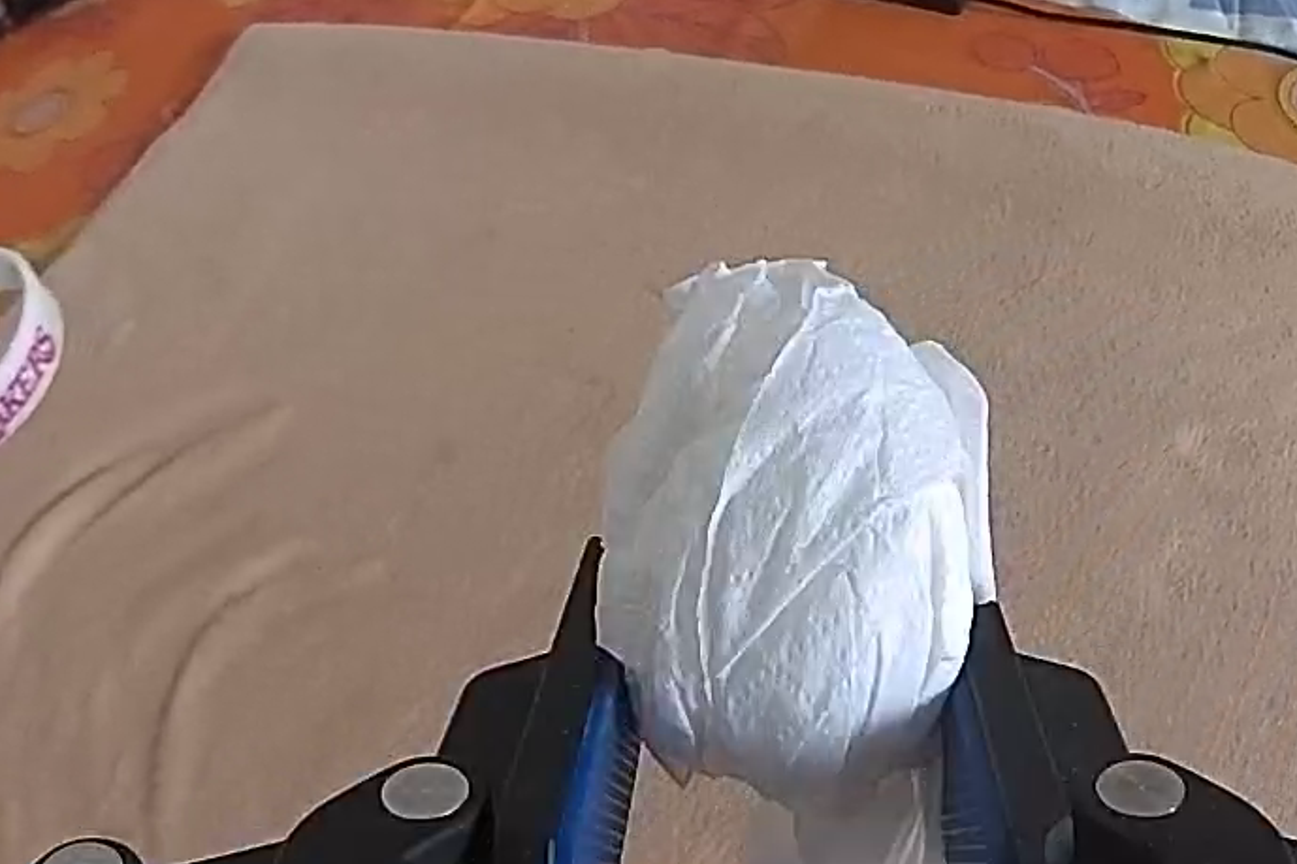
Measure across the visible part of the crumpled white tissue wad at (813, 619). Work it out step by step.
Physical size ≈ 3.3 cm
Edge pixels: (599, 596), (969, 637)
Size in the image = √((969 − 599)² + (637 − 596)²) = 372 px
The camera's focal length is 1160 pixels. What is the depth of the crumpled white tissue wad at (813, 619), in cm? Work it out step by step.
Distance from the camera = focal length × physical size / size in the image = 1160 × 3.3 / 372 = 10.3 cm
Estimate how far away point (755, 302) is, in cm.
11.4
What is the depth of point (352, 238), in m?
0.401
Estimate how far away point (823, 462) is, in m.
0.102
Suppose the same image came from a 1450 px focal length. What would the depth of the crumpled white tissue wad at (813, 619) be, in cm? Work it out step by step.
Distance from the camera = focal length × physical size / size in the image = 1450 × 3.3 / 372 = 12.9 cm
